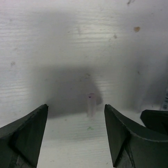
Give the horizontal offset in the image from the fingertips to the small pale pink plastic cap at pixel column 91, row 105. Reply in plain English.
1.5 cm to the right, approximately.
